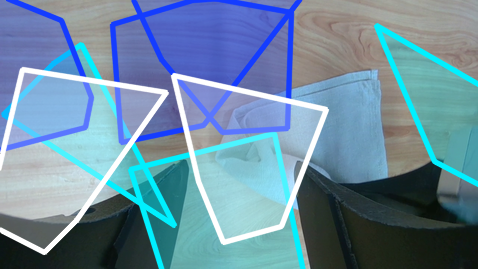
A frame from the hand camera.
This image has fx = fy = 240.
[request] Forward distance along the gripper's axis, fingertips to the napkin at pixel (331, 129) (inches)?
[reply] 3.6 inches.
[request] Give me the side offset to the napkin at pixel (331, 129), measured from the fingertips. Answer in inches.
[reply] 3.7 inches to the right.
